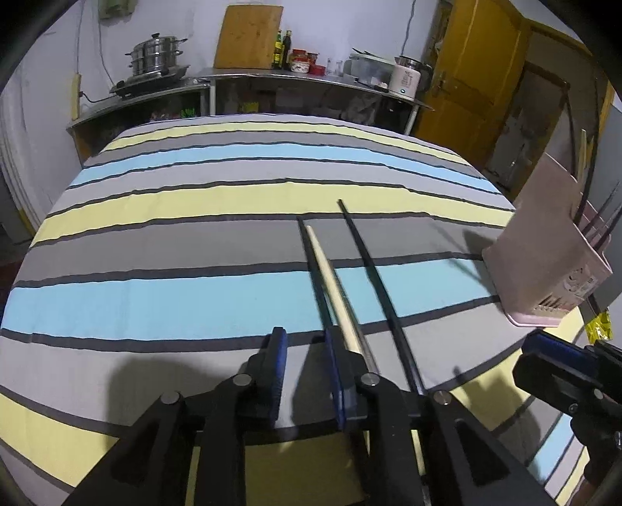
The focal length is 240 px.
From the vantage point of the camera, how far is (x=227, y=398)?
0.07 meters

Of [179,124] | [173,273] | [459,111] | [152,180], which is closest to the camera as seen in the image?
[173,273]

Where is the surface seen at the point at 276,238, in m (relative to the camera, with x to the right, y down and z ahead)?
(-0.023, -0.024, 0.172)

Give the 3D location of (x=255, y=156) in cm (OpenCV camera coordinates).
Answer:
(-6.0, -13.2, 24.6)

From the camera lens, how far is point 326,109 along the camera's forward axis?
117.9 centimetres

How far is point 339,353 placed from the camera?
9.4cm

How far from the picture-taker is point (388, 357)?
0.13 metres

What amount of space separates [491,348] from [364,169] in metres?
0.24

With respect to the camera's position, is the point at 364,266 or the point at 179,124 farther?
the point at 179,124

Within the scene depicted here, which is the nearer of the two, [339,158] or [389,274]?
[389,274]

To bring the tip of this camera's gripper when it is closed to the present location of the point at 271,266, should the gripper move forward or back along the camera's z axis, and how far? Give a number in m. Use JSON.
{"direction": "forward", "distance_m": 0.026}

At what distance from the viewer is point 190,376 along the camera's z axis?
10.6cm

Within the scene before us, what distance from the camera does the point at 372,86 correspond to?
913 millimetres

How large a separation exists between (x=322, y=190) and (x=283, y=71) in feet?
3.74

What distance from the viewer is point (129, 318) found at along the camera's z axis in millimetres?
115

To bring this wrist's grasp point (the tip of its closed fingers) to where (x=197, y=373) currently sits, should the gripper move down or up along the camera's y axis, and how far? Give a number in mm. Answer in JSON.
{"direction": "down", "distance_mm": 18}

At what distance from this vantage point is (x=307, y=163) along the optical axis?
251 mm

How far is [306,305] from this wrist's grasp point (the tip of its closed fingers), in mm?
20

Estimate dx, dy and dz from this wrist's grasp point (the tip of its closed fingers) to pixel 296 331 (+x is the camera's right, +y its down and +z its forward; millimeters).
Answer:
(-6, -1, 2)

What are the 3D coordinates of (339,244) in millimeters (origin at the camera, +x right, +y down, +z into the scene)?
(24, -21, 179)

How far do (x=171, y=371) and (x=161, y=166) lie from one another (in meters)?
0.23

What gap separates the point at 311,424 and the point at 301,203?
0.17m

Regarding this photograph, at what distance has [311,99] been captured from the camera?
3.697 feet

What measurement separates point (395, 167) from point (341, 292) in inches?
9.14

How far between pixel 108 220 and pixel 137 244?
58 mm

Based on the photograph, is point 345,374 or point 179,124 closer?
point 345,374

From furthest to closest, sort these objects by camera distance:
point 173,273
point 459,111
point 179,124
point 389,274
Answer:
point 459,111, point 179,124, point 389,274, point 173,273
